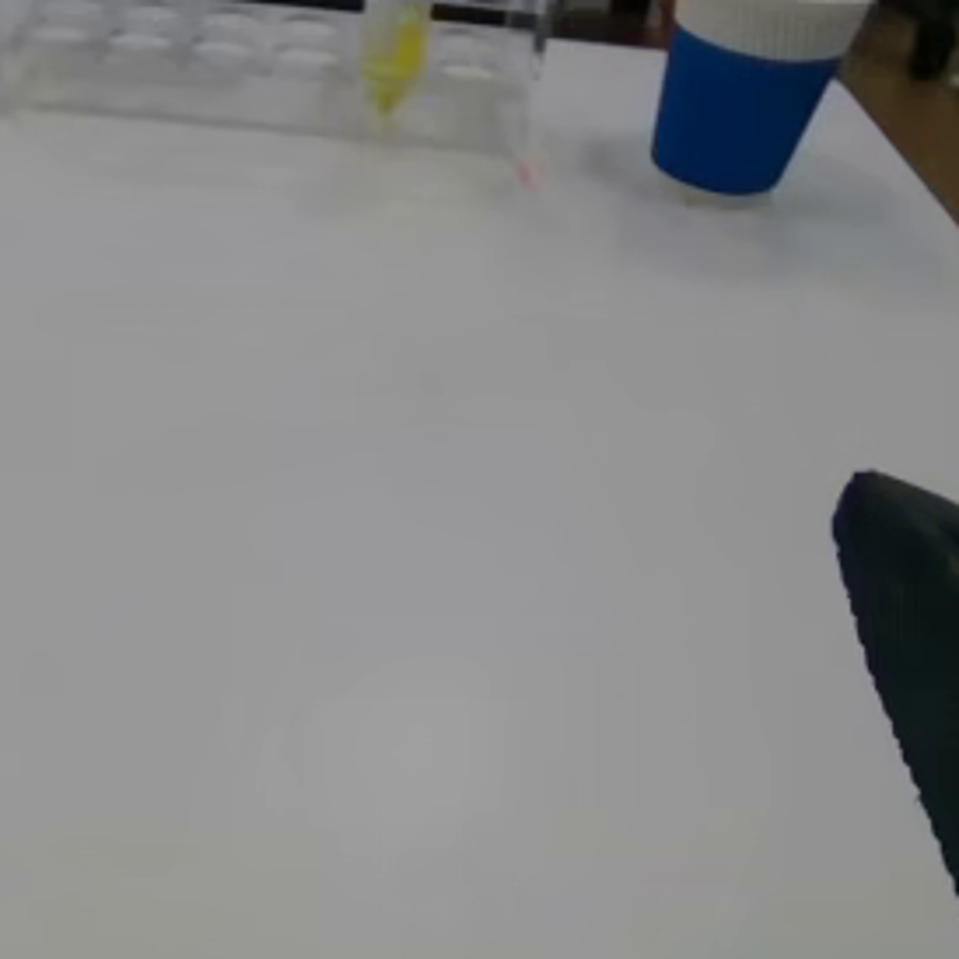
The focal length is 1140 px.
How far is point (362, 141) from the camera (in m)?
0.514
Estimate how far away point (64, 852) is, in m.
0.243
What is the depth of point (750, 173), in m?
0.487
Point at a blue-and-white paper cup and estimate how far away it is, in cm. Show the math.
Pixel: (768, 19)
Opposite edges: (671, 57), (826, 82)
Size in the image = √((826 − 671)² + (82 − 57)²) = 157 px
True size ≈ 6.3 cm
Distance from the camera = focal length × true size / size in the image = 1140 × 6.3 / 157 = 45.7 cm
